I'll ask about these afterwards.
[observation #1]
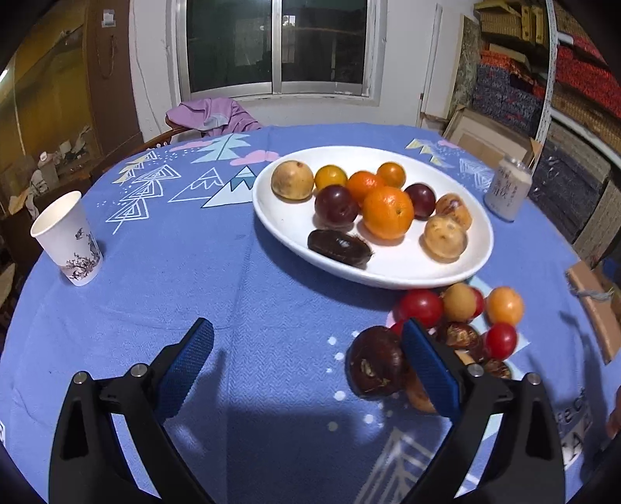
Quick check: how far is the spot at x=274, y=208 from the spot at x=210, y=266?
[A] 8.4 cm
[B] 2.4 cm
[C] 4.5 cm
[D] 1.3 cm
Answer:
A
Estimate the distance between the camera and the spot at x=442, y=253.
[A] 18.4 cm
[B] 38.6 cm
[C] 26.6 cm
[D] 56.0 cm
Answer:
A
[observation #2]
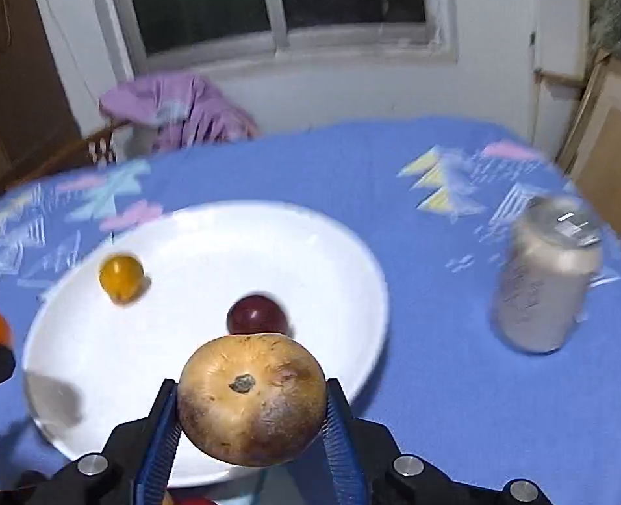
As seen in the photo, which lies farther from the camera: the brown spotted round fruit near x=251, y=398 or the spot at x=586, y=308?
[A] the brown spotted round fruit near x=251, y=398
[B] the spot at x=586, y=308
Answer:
B
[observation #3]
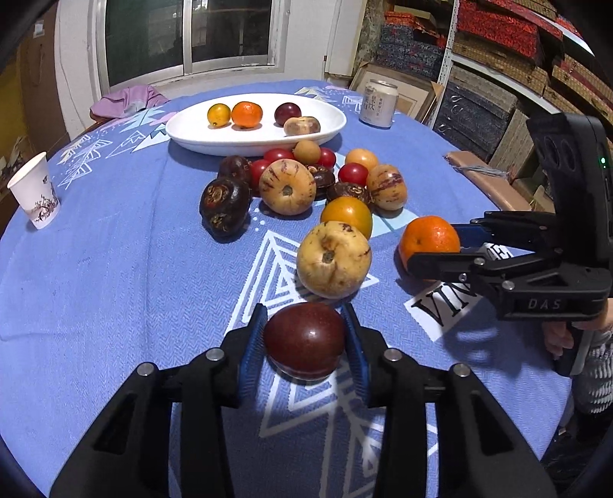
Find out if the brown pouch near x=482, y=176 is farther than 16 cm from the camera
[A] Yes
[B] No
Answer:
A
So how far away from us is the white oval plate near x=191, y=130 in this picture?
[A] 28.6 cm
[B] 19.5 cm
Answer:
A
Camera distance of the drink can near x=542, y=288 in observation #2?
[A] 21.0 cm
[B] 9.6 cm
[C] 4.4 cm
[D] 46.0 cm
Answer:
A
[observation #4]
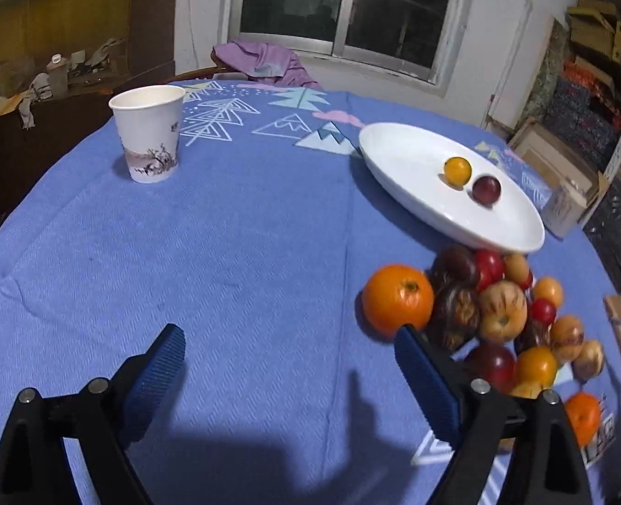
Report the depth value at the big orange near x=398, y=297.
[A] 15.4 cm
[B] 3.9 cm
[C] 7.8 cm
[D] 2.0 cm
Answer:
A
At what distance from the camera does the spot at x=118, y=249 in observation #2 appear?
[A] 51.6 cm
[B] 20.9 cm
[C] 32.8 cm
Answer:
C
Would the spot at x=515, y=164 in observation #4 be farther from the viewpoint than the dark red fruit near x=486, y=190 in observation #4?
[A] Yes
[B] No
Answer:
A
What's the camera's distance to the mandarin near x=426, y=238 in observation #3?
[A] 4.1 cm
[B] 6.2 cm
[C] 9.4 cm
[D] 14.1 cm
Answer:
D
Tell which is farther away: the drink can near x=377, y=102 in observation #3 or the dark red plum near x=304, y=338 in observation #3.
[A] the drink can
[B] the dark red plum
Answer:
A
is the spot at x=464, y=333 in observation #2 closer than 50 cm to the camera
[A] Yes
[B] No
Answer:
A
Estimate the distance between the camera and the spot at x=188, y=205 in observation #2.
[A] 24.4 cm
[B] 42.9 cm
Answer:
B
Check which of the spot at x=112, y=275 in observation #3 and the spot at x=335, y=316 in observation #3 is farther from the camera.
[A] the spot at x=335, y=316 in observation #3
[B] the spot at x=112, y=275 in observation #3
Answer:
B
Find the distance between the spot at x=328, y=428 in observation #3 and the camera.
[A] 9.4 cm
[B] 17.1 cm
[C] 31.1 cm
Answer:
A
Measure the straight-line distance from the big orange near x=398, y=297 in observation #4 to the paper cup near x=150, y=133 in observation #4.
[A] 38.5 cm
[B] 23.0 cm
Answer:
B
